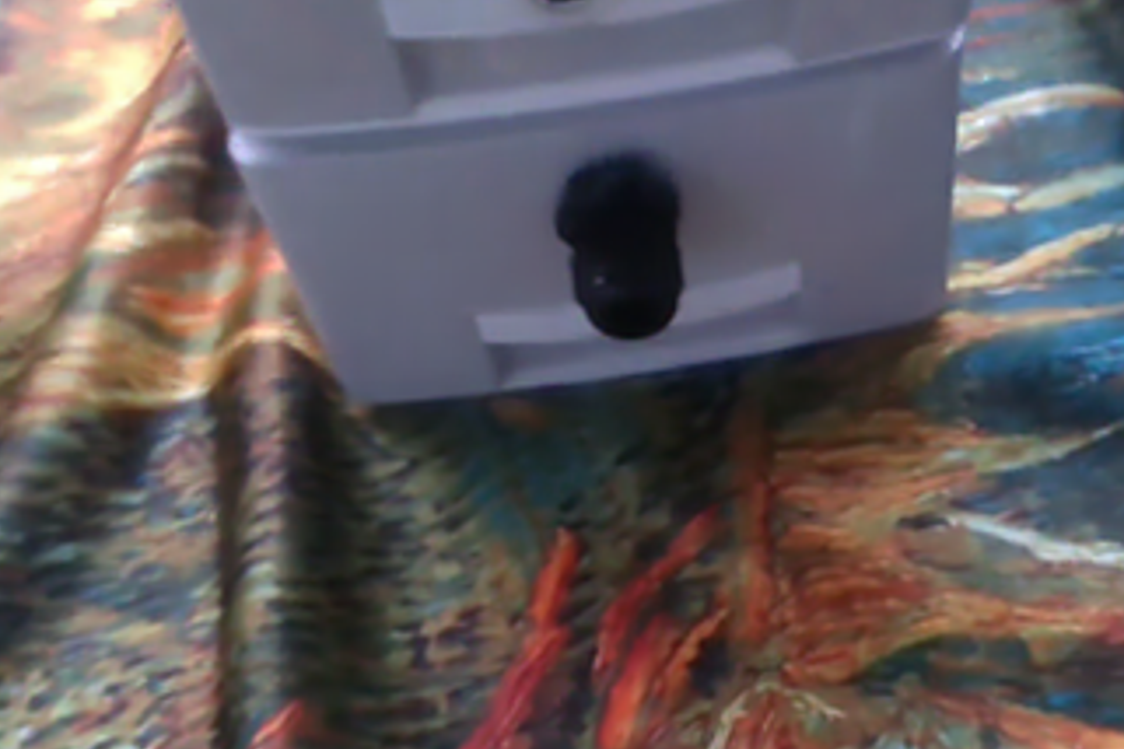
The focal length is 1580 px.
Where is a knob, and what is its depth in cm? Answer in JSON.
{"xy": [614, 215], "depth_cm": 35.2}
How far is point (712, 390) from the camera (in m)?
0.425
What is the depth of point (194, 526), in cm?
41.2
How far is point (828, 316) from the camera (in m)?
0.422
